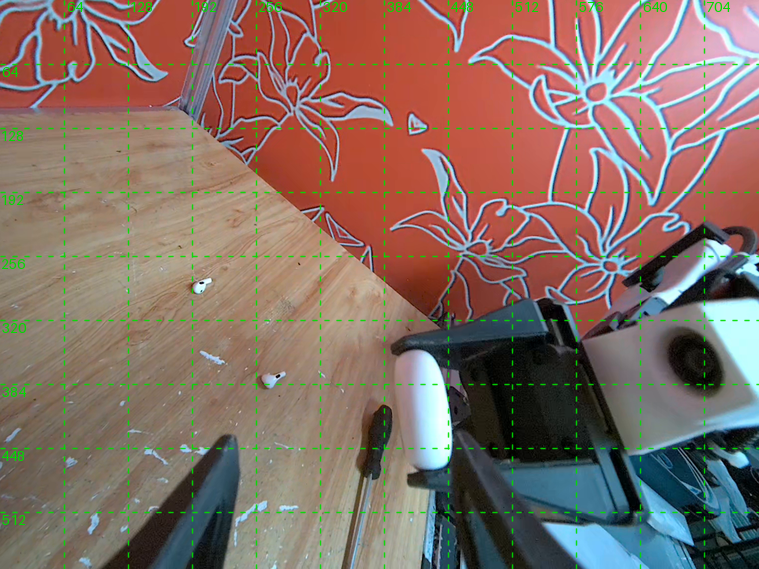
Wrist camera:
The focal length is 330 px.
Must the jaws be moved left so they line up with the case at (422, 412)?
Nope

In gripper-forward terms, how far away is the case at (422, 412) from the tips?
35mm

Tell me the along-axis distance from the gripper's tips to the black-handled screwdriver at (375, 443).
196mm

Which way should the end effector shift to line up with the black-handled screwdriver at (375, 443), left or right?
Right

